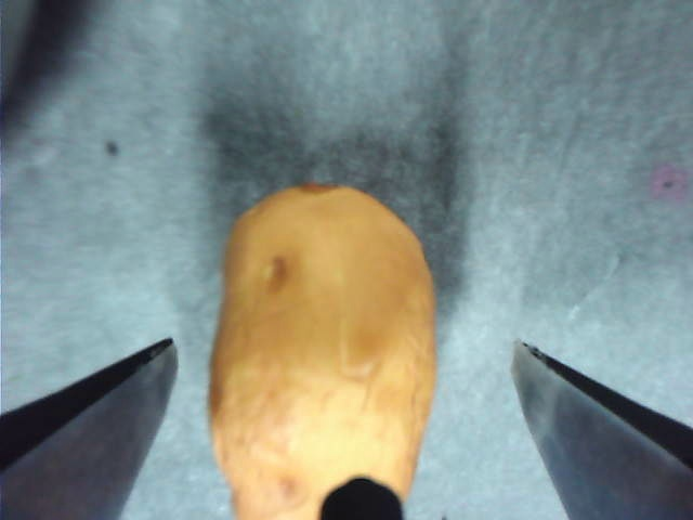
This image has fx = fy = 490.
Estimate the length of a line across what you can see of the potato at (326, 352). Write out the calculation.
Physical size ≈ 5.2 cm
Edges: (212, 352), (435, 352)
Size in pixels = 435 - 212 = 223 px
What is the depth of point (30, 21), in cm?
14.0
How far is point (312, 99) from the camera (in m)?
0.140
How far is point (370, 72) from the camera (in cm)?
13.7
